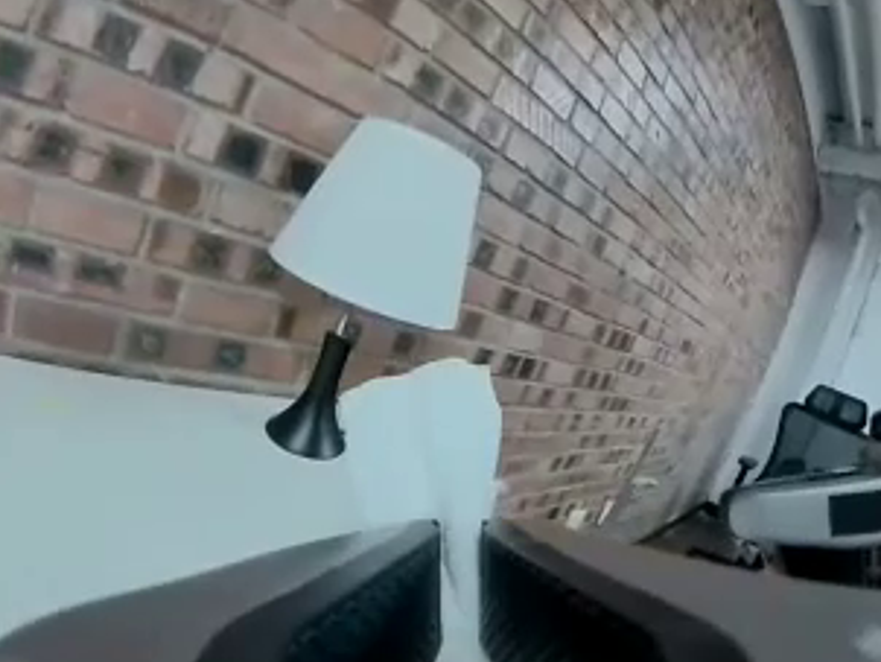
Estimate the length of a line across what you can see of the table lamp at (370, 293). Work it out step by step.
True size: about 15.1 cm
Edges: (304, 281), (456, 309)
Apparent size = sqrt((456 - 304)^2 + (309 - 281)^2) = 155 px
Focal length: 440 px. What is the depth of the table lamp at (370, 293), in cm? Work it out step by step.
Depth = focal length * true size / apparent size = 440 * 15.1 / 155 = 42.9 cm
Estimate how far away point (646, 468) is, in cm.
158.5
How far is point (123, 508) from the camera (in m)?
0.28
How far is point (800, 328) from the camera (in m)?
2.46
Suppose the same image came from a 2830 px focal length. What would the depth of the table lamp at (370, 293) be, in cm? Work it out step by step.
Depth = focal length * true size / apparent size = 2830 * 15.1 / 155 = 275.7 cm
